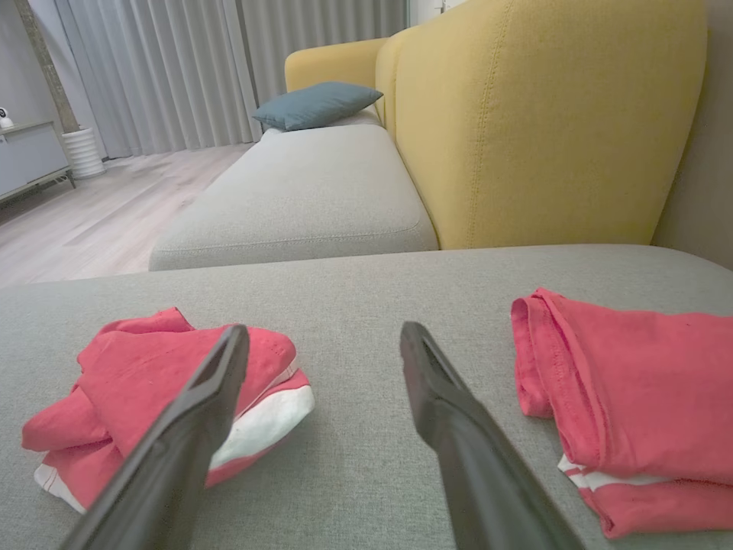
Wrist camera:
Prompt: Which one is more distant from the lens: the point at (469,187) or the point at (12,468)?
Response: the point at (469,187)

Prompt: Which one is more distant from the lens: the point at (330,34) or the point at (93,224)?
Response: the point at (330,34)

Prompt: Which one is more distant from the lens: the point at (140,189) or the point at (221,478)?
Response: the point at (140,189)

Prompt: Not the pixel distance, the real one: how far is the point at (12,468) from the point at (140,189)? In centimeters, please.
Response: 267.9 centimeters

